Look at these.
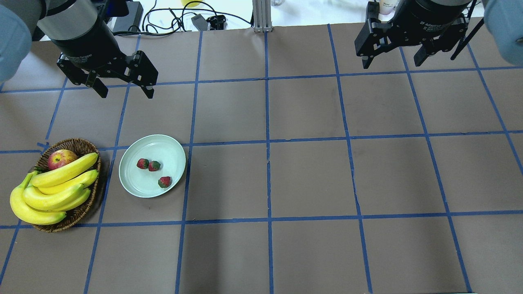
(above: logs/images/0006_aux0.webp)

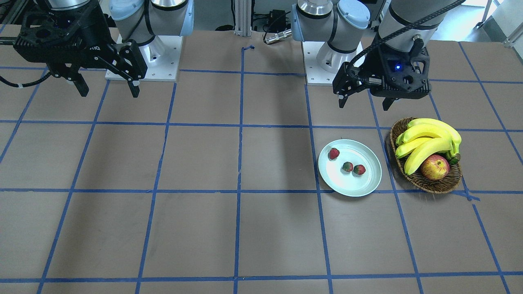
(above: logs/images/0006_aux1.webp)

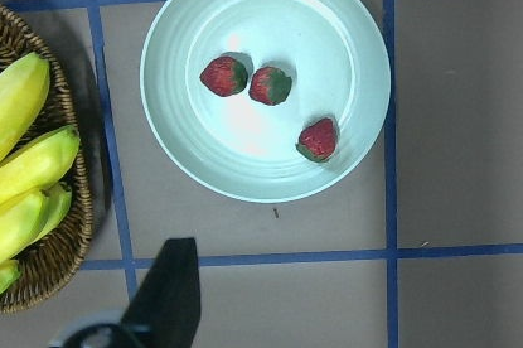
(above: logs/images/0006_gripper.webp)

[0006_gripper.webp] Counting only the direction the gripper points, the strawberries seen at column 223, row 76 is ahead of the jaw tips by 11.7 inches.
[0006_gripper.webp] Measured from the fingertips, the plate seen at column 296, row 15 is 13.0 inches away.
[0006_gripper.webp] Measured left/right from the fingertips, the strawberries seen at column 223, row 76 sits 4.0 inches left.
